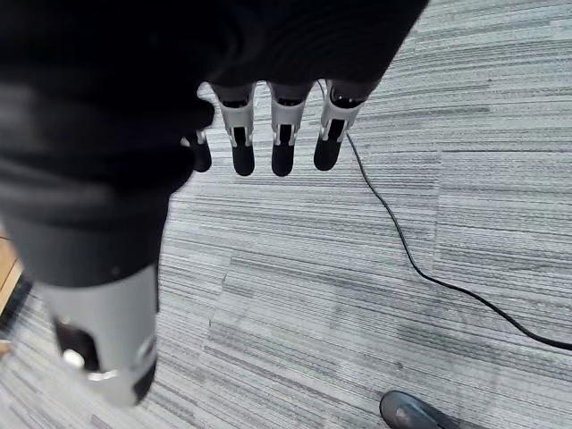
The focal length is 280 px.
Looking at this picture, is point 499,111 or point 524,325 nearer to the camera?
point 524,325

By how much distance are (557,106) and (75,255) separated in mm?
767

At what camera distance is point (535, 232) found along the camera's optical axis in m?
0.465

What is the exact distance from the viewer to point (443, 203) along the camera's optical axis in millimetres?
533

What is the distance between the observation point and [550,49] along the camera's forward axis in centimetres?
56.1

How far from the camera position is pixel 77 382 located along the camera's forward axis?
2.379 ft

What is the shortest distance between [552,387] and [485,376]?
0.084m

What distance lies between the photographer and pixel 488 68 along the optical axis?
59.4 centimetres

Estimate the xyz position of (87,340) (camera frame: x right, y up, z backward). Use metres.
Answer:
(-0.044, -0.025, -0.064)

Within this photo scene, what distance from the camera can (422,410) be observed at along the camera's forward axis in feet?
1.412

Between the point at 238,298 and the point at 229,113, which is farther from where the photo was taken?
the point at 238,298

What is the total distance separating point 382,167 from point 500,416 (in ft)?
1.530

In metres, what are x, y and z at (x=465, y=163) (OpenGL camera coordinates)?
(0.360, 0.131, -0.545)

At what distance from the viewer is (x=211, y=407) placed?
0.571m

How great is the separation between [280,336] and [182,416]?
27.2 centimetres

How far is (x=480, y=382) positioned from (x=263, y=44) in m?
0.549

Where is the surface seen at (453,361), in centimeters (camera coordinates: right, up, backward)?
(27.7, -20.9, -44.7)

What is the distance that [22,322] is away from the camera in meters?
0.869

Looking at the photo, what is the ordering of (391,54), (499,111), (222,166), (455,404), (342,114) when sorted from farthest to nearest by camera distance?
(222,166)
(499,111)
(455,404)
(342,114)
(391,54)

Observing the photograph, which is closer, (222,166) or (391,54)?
(391,54)

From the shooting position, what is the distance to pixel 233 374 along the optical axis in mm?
573

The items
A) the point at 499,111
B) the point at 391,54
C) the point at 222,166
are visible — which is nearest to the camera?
the point at 391,54

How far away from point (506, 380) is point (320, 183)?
47.5 cm
